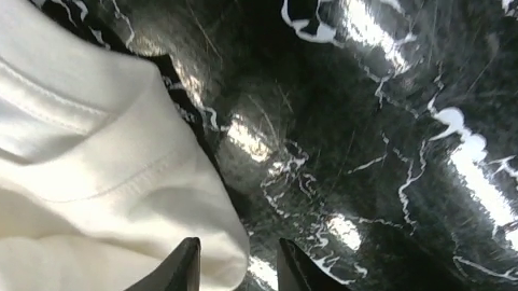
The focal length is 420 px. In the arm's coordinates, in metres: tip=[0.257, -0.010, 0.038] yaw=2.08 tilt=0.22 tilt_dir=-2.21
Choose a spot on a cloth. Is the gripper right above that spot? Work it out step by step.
Cloth: pixel (52, 174)
Going straight down, the gripper lands at: (245, 191)
Gap right in the picture ≈ -0.070 m
Gap up in the picture ≈ 0.018 m
Picture right, in the arm's axes = (cos(yaw), sin(yaw)) = (cos(2.08), sin(2.08)) = (-0.487, 0.873)
Picture up, in the arm's axes = (-sin(yaw), cos(yaw)) = (-0.873, -0.487)
Move = gap right × picture right + gap up × picture up = -0.070 × (-0.487, 0.873) + 0.018 × (-0.873, -0.487) = (0.018, -0.070) m
Target = tip + move = (0.257, -0.010) + (0.018, -0.070) = (0.275, -0.080) m
Distance to move = √(0.018² + (-0.070)²) = 0.072 m
Lined up (within 0.02 m)? 0.072 ≥ 0.02, so no
